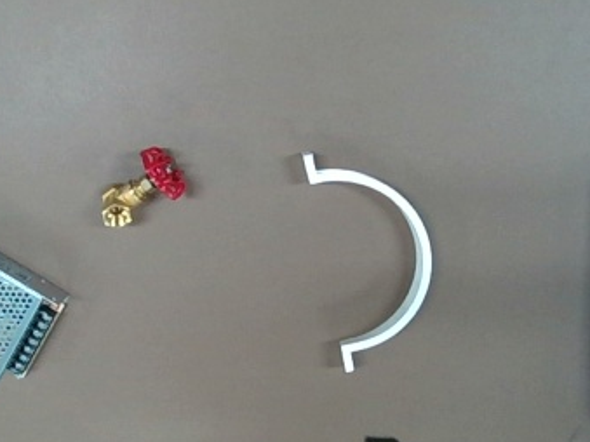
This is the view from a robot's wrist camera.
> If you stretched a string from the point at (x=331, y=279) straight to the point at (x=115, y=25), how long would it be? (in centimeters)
roughly 29.8 centimeters
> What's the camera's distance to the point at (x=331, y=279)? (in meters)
roughly 0.624 meters
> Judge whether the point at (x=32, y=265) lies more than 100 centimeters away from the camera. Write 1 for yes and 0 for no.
0
